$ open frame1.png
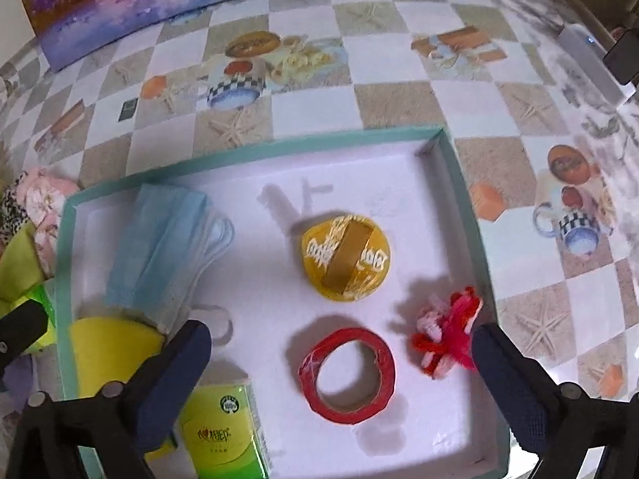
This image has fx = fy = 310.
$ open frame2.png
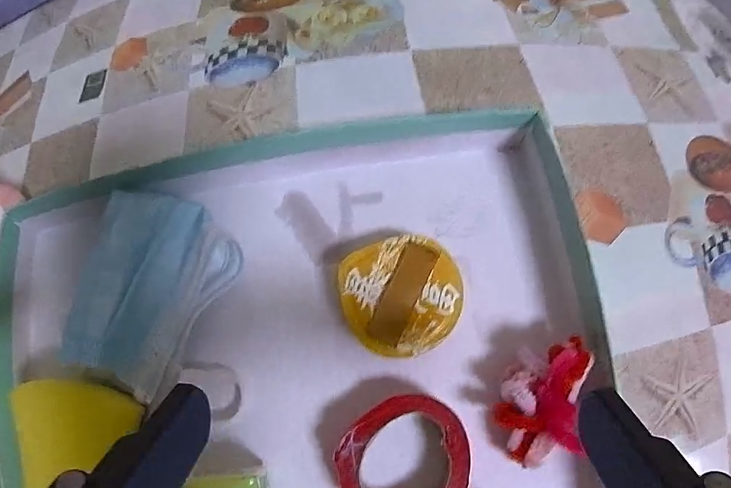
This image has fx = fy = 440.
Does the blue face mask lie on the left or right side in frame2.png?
left

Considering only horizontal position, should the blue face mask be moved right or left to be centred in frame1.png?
right

